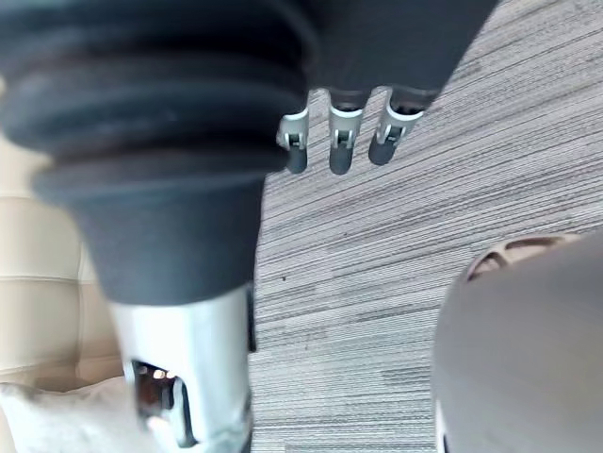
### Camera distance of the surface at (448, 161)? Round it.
~54cm

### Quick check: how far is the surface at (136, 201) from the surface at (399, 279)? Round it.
~56cm

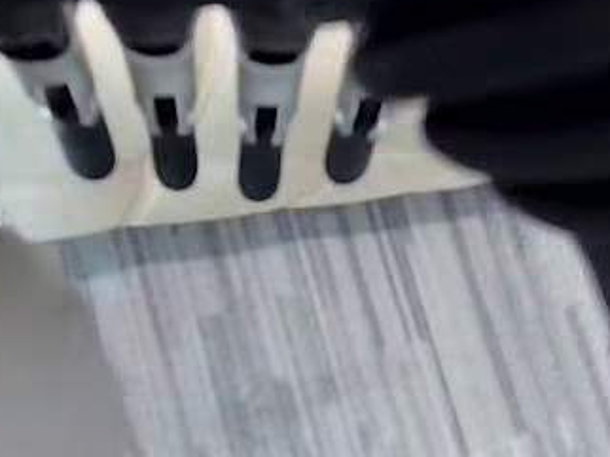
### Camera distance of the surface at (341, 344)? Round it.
~73cm

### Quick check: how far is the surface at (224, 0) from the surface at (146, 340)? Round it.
~56cm

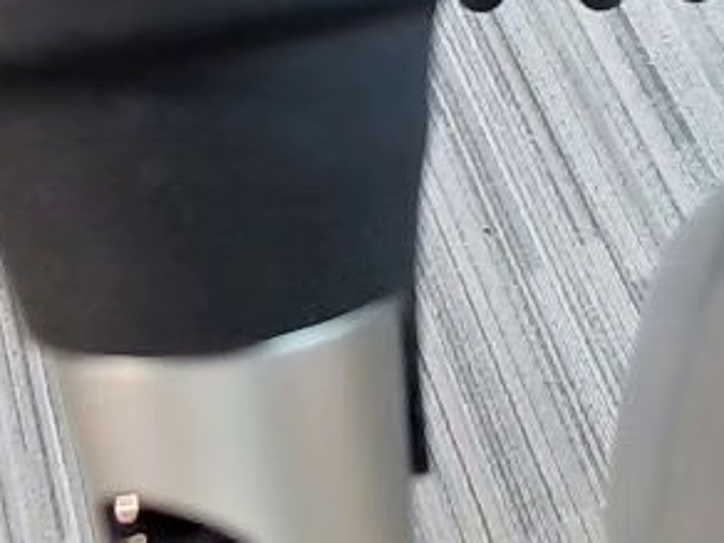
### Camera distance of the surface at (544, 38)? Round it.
~62cm

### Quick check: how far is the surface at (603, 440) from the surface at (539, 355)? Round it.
~8cm

